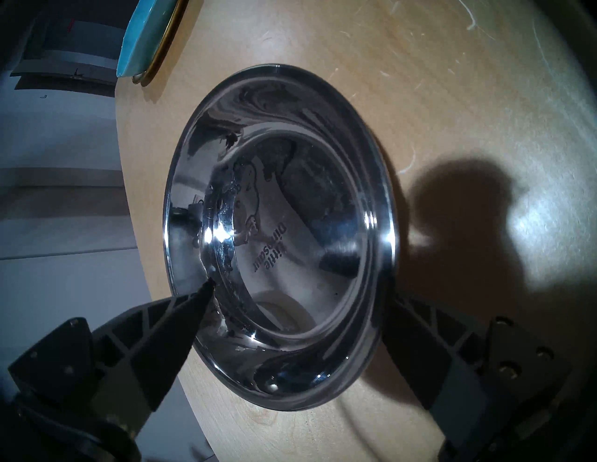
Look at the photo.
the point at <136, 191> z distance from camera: 38.2 cm
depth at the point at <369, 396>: 11.9 cm
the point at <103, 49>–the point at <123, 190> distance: 448.4 cm
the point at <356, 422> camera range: 12.5 cm
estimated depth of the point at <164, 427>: 95.3 cm
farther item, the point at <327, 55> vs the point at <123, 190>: the point at <123, 190>
